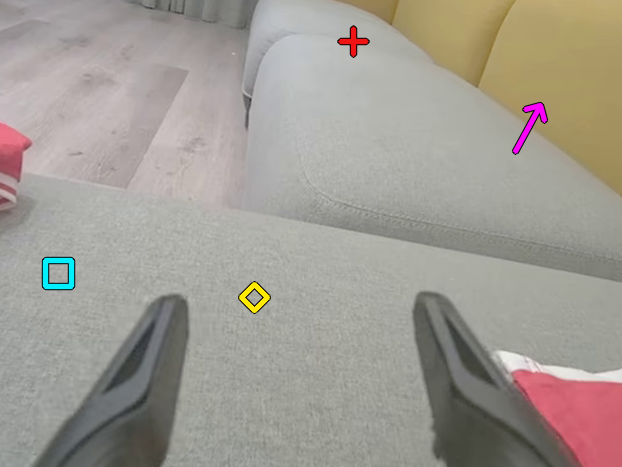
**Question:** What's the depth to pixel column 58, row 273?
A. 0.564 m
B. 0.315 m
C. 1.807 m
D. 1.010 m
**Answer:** B

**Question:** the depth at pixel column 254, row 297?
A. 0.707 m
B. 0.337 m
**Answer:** B

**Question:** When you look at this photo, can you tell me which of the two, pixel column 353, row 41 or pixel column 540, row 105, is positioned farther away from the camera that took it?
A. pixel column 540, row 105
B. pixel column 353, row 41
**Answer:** B

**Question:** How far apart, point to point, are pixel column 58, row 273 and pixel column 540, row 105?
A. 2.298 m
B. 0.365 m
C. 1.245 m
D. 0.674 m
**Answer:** C

